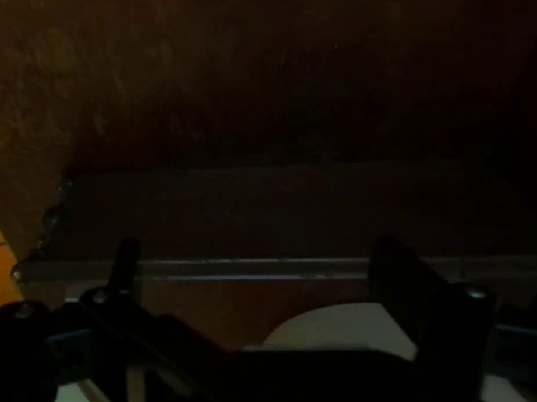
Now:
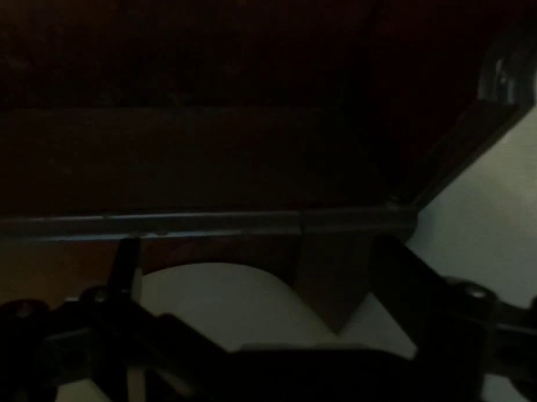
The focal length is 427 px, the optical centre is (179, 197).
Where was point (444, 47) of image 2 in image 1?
out of view
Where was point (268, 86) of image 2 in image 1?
[414, 143]
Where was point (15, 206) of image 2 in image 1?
[205, 251]
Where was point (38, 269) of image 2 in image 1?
[221, 303]
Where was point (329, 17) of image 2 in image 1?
[477, 81]
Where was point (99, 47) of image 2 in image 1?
[263, 118]
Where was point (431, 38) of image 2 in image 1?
out of view
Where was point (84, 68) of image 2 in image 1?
[248, 136]
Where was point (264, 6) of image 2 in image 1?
[412, 76]
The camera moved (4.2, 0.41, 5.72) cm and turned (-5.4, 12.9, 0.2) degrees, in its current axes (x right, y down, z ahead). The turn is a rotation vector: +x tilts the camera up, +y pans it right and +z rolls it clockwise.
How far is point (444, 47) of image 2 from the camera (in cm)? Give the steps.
In image 1: out of view, so can't triangulate
Estimated depth ≈ 22.1 cm
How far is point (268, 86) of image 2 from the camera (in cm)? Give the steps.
In image 1: (414, 143)
Lens distortion: small
With the camera's turn undone = (414, 143) rotated by (5.4, -12.9, -0.2) degrees = (303, 108)
Parallax in x = 303 - 268 = 35 px
Pixels from centre = 303 - 179 = 124 px
Depth = (focal length · move right - pixels from centre · move ahead) / parallax = (427 · 4.2 - 124 · 5.72) / 35 = (1793.4 - 709.28) / 35 = 1084.12 / 35 = 31.0 cm
